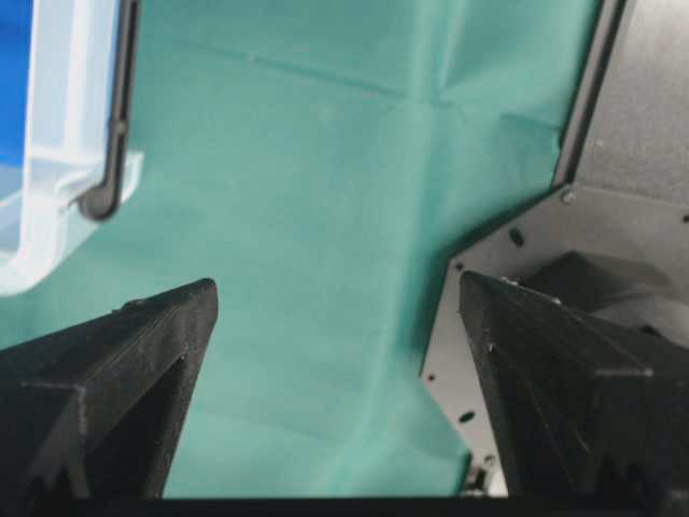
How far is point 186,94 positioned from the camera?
0.413m

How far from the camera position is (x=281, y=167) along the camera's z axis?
42.8cm

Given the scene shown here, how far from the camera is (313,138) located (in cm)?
42.2

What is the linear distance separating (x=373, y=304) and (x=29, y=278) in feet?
0.747

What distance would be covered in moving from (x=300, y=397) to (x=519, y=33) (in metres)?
0.271

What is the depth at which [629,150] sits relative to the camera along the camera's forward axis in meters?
0.427

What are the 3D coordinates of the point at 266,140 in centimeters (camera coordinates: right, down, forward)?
(-4.4, -7.6, 42.2)

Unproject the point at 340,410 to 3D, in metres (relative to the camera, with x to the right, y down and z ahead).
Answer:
(0.000, 0.099, 0.484)

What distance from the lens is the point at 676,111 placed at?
42.2 cm

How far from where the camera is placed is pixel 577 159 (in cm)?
42.8

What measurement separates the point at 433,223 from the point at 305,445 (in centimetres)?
18.2

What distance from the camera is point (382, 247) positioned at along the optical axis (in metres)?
0.444

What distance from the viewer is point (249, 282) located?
1.489 feet

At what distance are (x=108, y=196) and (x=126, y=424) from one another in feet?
0.753

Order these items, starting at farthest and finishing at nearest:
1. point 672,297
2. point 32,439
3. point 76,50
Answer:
point 672,297 → point 76,50 → point 32,439

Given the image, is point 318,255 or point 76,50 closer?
point 76,50

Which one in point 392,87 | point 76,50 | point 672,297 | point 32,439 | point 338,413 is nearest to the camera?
point 32,439

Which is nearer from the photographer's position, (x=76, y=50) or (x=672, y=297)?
(x=76, y=50)

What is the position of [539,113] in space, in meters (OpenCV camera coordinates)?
(0.120, -0.093, 0.422)

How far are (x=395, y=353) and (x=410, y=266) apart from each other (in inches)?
2.45

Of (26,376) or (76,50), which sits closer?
(26,376)

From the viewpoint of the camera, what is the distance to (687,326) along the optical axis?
368mm

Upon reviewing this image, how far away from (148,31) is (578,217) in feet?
0.908
